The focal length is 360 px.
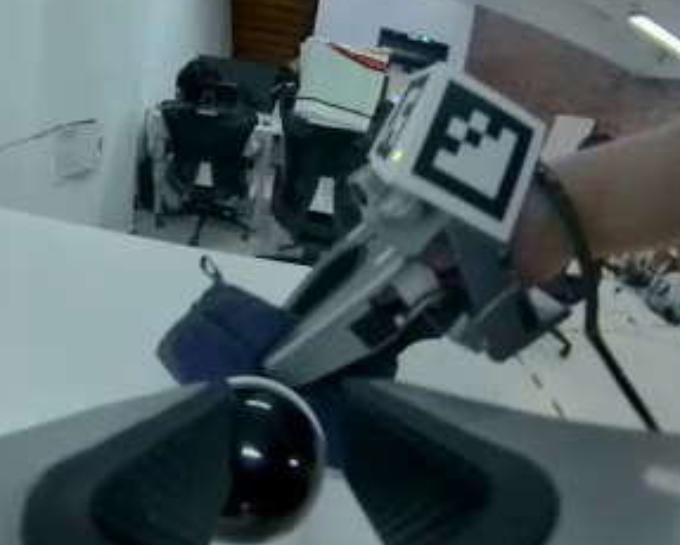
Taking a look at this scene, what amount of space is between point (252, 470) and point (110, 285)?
0.31 m

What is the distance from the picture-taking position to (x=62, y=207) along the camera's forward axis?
3.406 feet

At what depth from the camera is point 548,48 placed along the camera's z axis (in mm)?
3990

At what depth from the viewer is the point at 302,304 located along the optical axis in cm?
23.4

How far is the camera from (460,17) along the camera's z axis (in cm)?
372.2

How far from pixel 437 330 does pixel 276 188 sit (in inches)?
60.06

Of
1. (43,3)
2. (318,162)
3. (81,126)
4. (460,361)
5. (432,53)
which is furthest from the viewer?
(432,53)

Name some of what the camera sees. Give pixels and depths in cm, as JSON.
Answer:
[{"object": "glossy black dome", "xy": [268, 458], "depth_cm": 12.3}]

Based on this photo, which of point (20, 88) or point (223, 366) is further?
point (20, 88)

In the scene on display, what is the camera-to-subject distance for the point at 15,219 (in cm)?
37.9

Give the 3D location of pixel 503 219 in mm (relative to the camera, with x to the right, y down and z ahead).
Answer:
(75, -23, 160)

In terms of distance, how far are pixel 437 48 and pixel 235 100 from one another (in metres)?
3.53

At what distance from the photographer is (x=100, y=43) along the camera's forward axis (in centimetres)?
98.2

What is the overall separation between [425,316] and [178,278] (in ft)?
0.98

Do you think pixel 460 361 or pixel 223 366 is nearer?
pixel 223 366

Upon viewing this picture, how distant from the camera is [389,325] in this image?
7.12 inches

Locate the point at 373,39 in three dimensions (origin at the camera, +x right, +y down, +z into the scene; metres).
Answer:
(0.509, -2.858, 3.879)

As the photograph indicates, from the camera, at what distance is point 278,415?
5.27 inches
